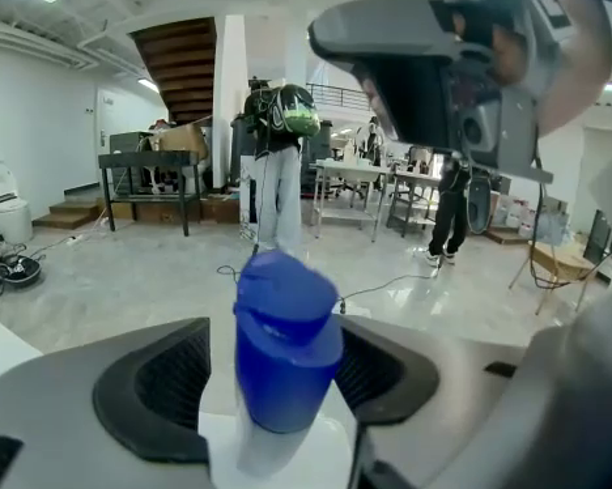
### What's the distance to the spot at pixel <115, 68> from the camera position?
1.725 metres or so.

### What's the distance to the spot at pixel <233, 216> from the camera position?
2.140 metres or so.

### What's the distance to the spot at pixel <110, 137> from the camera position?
1.549 metres or so.

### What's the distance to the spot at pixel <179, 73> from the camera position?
2.032 metres or so.

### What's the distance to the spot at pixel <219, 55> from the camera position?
1.528 metres or so.

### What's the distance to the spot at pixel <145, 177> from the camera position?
1.920 metres or so.

